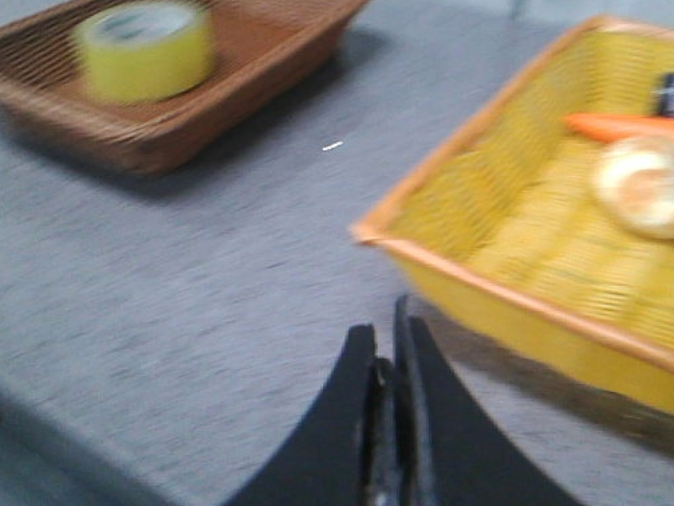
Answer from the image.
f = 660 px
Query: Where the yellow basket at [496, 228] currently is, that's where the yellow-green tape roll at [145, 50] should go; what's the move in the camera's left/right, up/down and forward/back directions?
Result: right: 27.7 centimetres, down: 14.5 centimetres, back: 10.7 centimetres
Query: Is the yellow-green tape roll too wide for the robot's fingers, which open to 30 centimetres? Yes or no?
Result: no
